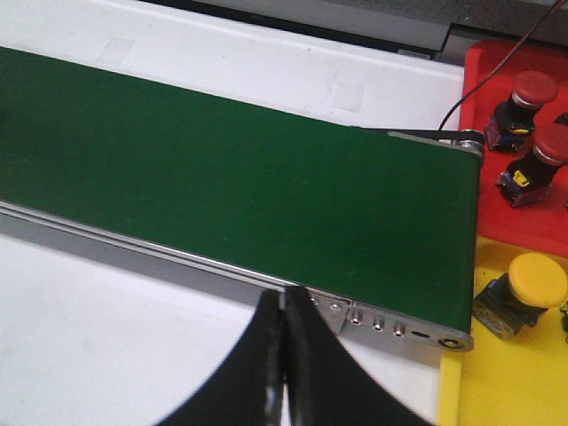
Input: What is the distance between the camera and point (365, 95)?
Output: 19.2 inches
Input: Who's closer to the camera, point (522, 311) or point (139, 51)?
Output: point (522, 311)
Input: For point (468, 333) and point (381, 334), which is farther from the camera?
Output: point (381, 334)
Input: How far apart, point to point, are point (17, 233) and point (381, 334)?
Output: 12.8 inches
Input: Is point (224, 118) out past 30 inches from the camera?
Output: no
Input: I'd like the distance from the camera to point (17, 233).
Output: 15.4 inches
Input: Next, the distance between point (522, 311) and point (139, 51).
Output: 18.7 inches
